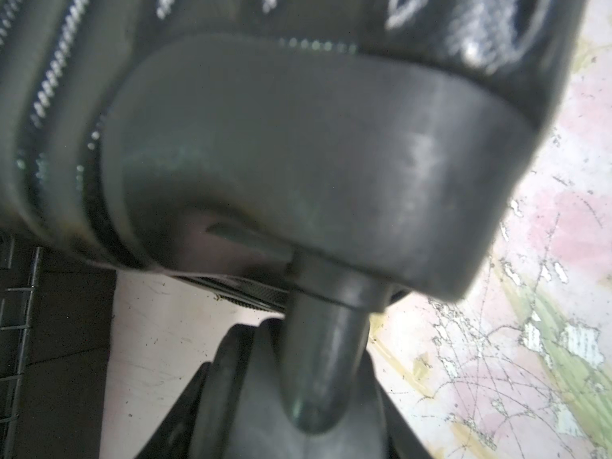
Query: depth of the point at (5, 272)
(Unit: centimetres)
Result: 16.6
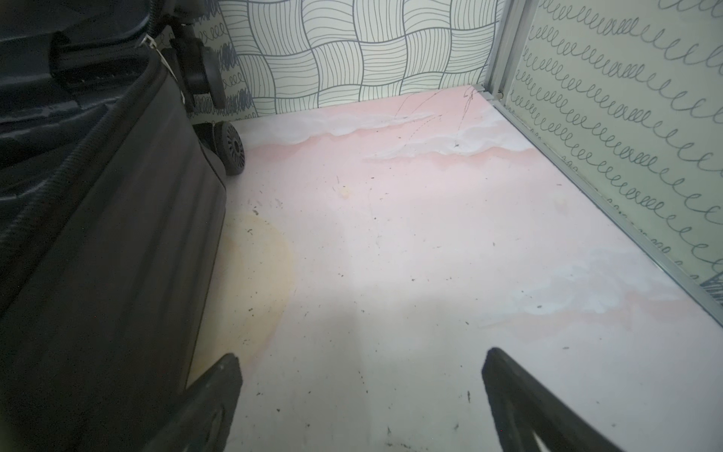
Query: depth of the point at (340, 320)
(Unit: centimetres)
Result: 17.8
